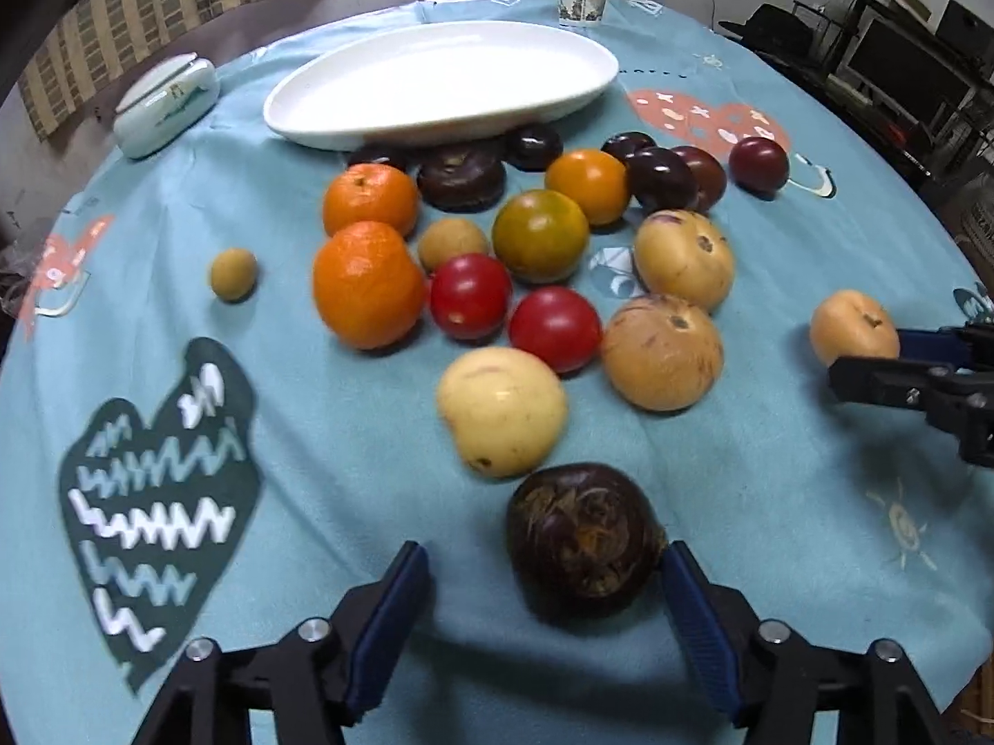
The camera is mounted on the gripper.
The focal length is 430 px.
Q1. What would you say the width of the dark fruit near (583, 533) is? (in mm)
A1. roughly 42 mm

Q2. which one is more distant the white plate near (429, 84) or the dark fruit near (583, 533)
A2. the white plate

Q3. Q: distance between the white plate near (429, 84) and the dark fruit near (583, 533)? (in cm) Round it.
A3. roughly 33 cm

